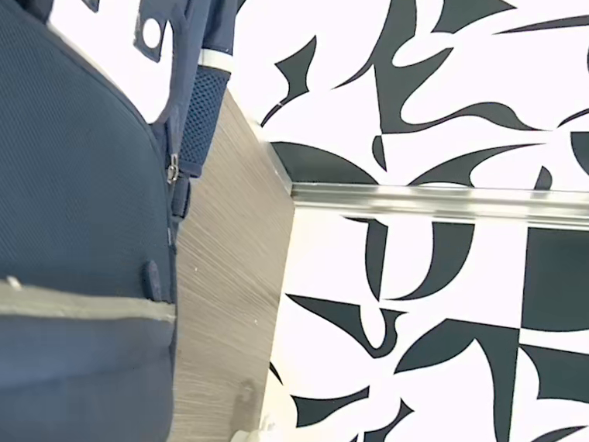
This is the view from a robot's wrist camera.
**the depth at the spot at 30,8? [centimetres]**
It's about 18.2 centimetres away.

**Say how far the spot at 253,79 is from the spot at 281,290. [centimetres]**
Just about 29.3 centimetres.

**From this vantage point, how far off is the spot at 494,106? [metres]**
0.651 metres from the camera.

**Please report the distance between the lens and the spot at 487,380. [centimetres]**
Looks like 76.4 centimetres.

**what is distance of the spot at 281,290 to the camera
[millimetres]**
I'd estimate 781 millimetres.

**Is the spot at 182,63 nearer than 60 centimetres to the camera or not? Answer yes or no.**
Yes.

